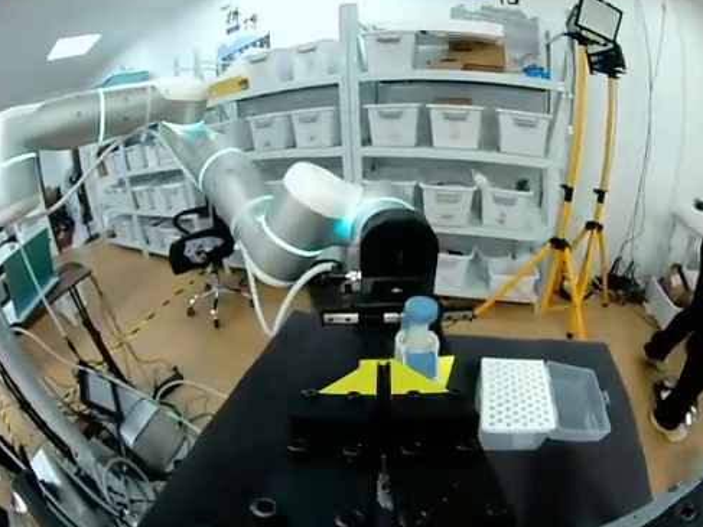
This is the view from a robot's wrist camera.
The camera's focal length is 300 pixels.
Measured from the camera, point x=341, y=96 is 146.2 centimetres away.
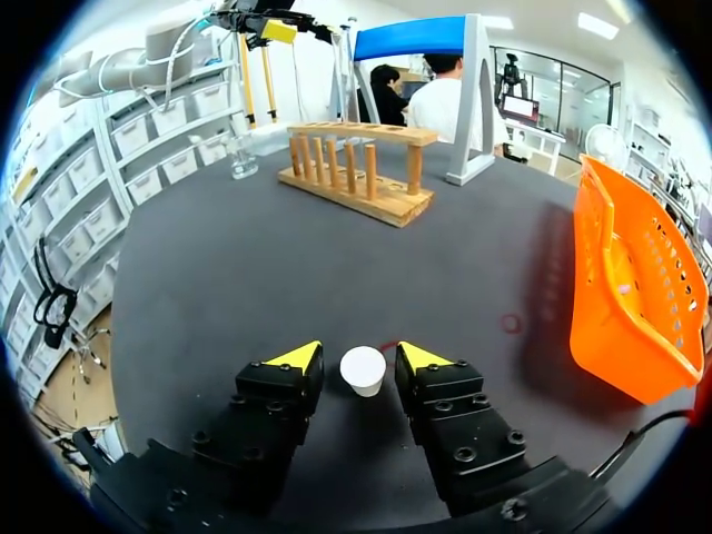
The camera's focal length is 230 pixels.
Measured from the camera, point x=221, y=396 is 11.0 centimetres away.
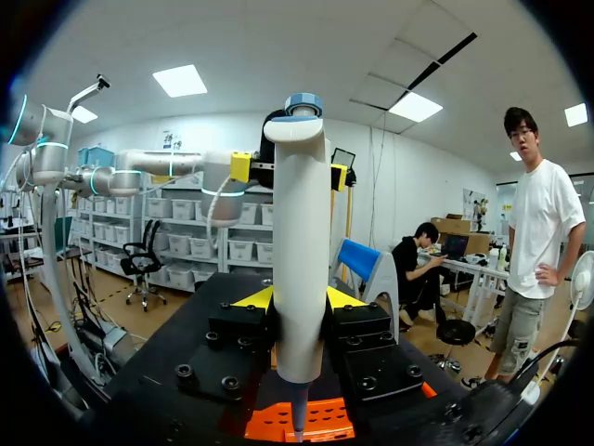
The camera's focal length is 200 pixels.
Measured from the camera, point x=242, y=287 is 81.3 centimetres away.
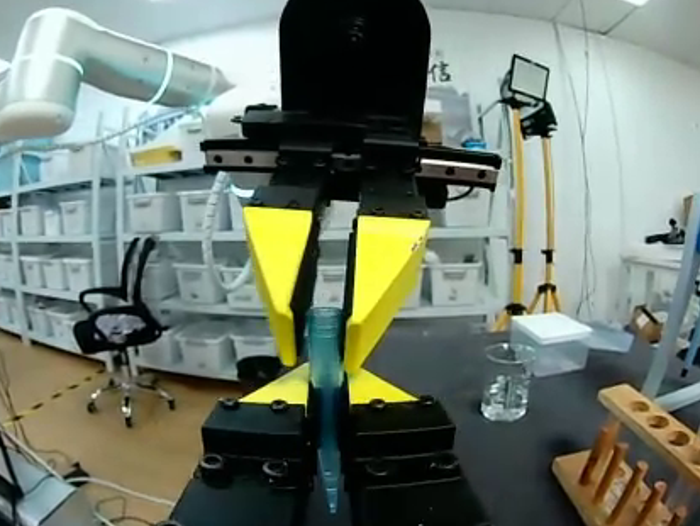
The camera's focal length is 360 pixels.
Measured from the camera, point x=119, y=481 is 101.3 centimetres away.
